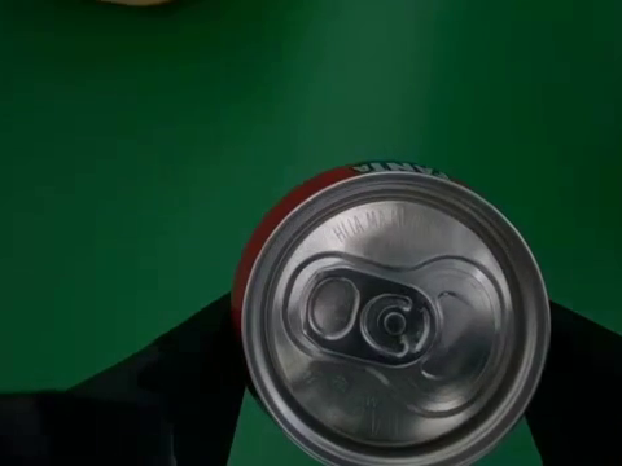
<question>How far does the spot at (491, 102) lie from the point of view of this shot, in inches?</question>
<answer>I'd estimate 7.3 in.</answer>
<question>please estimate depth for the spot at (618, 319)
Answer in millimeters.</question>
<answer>172 mm, roughly.</answer>
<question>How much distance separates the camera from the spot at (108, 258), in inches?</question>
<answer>The camera is 8.1 in from the spot at (108, 258).</answer>
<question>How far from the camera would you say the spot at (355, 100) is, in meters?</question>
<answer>It's roughly 0.195 m from the lens.</answer>
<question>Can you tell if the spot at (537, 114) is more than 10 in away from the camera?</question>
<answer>Nope.</answer>
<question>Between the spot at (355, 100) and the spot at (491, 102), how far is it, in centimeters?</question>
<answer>Approximately 6.1 cm.</answer>
